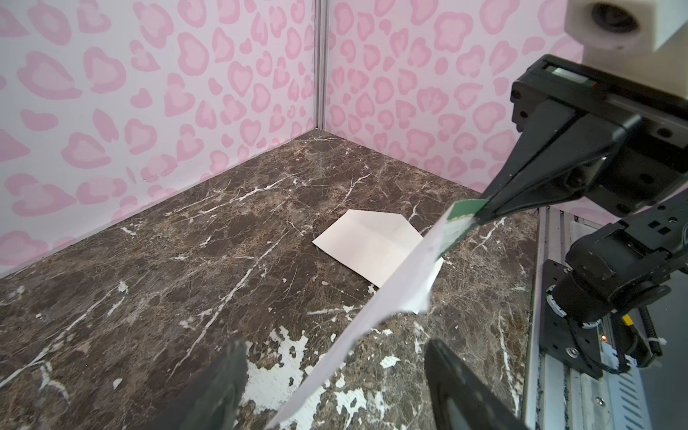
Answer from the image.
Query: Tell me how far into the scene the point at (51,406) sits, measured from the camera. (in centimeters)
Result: Roughly 27.0 cm from the viewpoint.
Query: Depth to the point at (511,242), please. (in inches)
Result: Close to 20.2 in.
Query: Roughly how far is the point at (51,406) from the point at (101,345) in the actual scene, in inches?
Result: Around 2.5 in.
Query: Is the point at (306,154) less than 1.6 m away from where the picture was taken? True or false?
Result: True.
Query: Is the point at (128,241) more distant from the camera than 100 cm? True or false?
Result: False.
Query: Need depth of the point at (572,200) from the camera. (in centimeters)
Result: Roughly 16.8 cm from the viewpoint.
